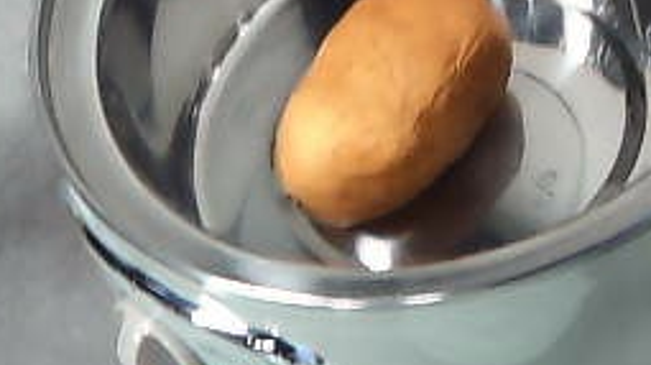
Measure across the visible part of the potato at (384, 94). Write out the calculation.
Physical size ≈ 5.8 cm
Edges: (321, 47), (462, 153)
Apparent size = √((462 − 321)² + (153 − 47)²) = 176 px
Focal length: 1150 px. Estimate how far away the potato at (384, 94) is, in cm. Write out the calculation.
Distance from the camera = focal length × physical size / apparent size = 1150 × 5.8 / 176 = 37.9 cm
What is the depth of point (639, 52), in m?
0.405
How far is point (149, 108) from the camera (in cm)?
41.3
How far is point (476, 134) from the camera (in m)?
0.395
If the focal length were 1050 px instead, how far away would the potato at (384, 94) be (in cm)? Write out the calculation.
Distance from the camera = focal length × physical size / apparent size = 1050 × 5.8 / 176 = 34.6 cm
